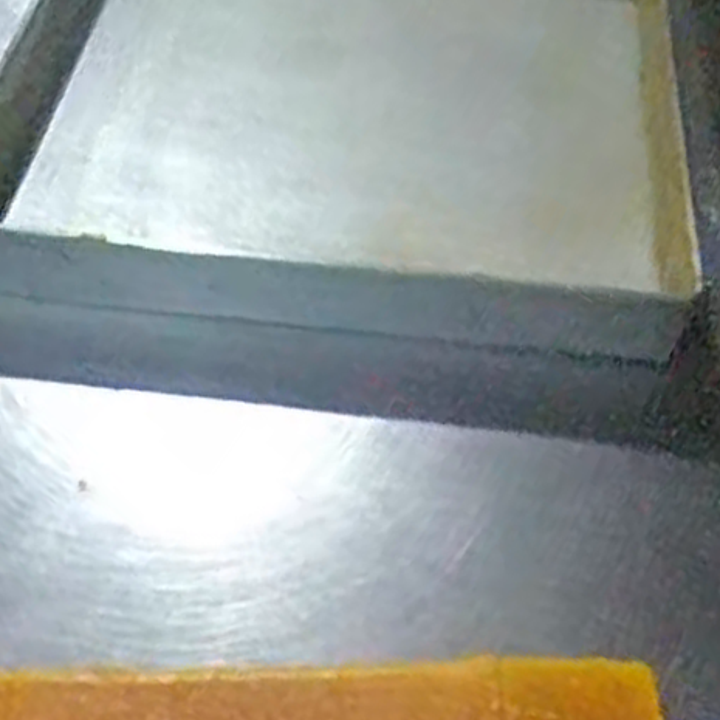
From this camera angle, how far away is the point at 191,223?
73.8cm

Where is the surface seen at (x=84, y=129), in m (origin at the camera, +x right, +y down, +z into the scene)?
(-0.188, -0.157, 0.783)

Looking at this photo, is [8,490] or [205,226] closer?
[8,490]

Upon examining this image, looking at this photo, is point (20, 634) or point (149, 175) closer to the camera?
point (20, 634)

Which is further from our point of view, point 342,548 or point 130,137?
point 130,137

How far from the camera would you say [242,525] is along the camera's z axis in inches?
23.91

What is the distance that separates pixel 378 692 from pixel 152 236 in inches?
13.73

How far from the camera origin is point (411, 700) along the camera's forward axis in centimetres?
50.3

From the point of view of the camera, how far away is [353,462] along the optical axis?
624 millimetres

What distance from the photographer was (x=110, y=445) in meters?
0.619

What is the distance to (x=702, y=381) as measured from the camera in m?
0.628

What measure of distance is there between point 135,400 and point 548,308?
0.233 meters

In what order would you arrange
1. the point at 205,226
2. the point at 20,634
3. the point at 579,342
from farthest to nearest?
the point at 205,226
the point at 579,342
the point at 20,634

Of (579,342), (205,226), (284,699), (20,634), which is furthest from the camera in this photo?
(205,226)

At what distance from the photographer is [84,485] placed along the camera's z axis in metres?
0.609

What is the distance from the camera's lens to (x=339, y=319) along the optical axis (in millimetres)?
656

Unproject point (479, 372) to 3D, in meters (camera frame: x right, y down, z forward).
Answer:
(0.069, 0.007, 0.662)

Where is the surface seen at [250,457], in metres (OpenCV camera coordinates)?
(-0.059, 0.052, 0.619)

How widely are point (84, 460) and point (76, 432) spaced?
0.018 meters

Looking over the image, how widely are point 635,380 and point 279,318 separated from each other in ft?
0.679

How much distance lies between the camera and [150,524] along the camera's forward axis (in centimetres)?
60.1

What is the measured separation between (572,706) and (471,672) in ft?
0.150

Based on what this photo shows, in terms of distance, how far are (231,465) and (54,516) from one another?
0.094 meters
